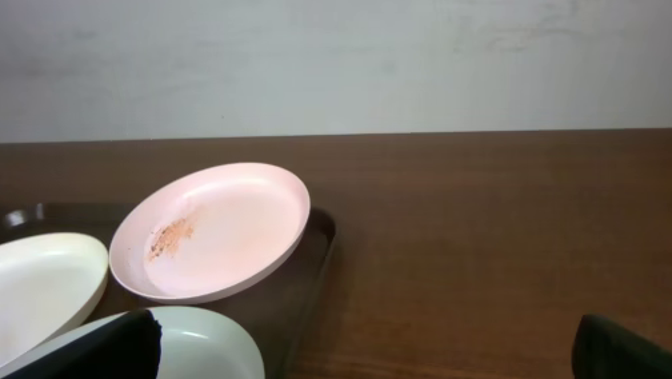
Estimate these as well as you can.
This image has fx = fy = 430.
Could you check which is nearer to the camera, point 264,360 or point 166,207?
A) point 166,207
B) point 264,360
B) point 264,360
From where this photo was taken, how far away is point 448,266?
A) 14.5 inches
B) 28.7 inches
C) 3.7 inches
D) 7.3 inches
A) 14.5 inches
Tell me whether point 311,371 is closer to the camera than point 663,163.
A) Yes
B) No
A) Yes
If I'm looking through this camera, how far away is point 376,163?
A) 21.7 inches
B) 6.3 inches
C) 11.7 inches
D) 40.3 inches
A) 21.7 inches
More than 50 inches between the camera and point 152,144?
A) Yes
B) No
B) No
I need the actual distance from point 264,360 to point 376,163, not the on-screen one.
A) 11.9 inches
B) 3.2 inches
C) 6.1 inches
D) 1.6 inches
A) 11.9 inches
